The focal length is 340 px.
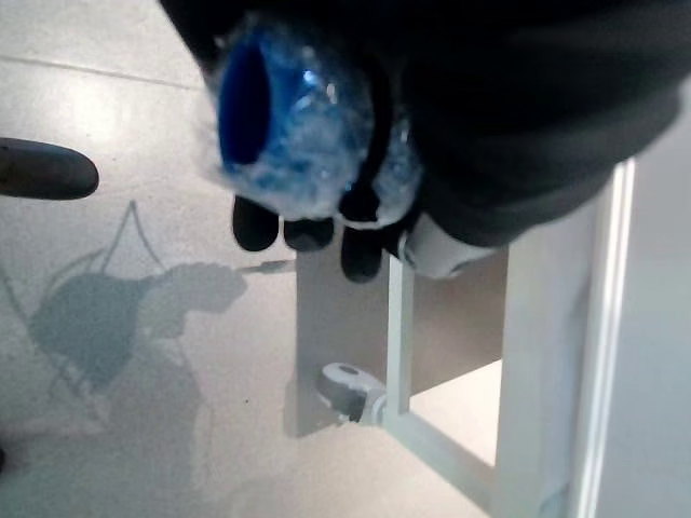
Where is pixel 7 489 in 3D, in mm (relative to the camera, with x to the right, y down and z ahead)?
(-462, 284, 442)

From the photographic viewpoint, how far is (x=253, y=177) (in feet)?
0.263

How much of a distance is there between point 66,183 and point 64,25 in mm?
206

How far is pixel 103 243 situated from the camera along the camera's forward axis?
47.4 centimetres

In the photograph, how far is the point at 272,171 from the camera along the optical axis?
3.10 inches

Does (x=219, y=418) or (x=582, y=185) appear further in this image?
(x=219, y=418)

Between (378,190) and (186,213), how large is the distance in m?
0.518

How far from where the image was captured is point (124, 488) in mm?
524

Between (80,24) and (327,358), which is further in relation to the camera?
(327,358)

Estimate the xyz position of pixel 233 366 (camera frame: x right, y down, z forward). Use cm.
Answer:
(-20.8, 15.6, 59.9)

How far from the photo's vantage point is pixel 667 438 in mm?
207

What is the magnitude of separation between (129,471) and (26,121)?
512 mm

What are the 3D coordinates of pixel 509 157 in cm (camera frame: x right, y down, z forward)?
(2.8, -2.2, 6.1)

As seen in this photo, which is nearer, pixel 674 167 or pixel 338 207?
pixel 338 207

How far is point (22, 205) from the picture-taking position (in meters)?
0.424

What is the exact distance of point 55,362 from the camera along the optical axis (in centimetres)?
45.9

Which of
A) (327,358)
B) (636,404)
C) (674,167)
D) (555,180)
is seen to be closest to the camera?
(555,180)

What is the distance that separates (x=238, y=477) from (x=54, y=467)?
0.918 ft

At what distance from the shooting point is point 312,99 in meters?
0.074

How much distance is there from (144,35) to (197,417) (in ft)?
1.933

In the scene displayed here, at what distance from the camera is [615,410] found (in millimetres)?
225

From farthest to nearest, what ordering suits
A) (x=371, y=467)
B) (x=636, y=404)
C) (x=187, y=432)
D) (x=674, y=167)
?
(x=371, y=467) → (x=187, y=432) → (x=636, y=404) → (x=674, y=167)

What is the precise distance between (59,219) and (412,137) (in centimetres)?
54.4
